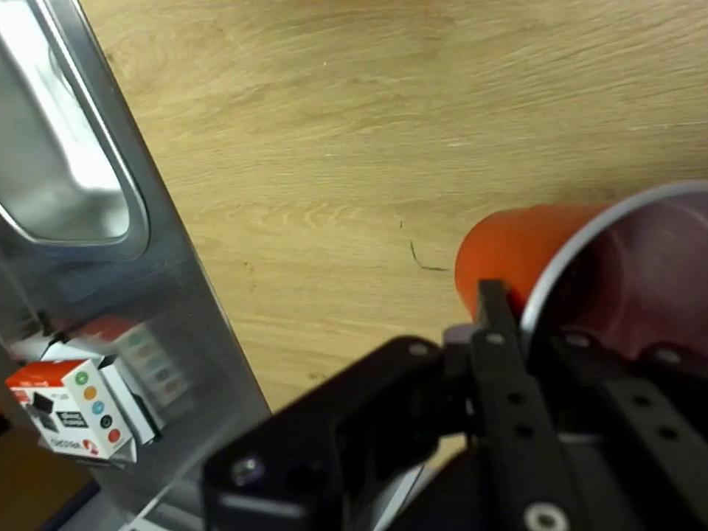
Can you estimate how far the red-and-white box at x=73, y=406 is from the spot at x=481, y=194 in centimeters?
Between the spot at x=481, y=194 and the red-and-white box at x=73, y=406, the distance is 91.4cm.
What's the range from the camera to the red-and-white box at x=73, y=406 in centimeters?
The red-and-white box at x=73, y=406 sits 102.2cm from the camera.
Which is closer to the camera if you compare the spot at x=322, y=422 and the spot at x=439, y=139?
Of the spot at x=322, y=422 and the spot at x=439, y=139, the camera is closer to the spot at x=322, y=422.
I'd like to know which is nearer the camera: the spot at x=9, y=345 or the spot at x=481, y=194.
Measured from the camera, the closer of the spot at x=9, y=345 and the spot at x=481, y=194 is the spot at x=481, y=194.
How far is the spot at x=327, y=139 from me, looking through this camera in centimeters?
From where the picture was taken, the spot at x=327, y=139 is about 45.7cm away.
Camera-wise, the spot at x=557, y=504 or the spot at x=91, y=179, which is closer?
Between the spot at x=557, y=504 and the spot at x=91, y=179, the one that comes first in depth is the spot at x=557, y=504.
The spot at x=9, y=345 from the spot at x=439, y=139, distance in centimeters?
The Euclidean distance from the spot at x=9, y=345 to the spot at x=439, y=139 measures 119.2cm.
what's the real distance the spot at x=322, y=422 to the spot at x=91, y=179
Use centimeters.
The real-world distance between the spot at x=322, y=422 and the spot at x=91, y=179 is approximately 74.3cm.
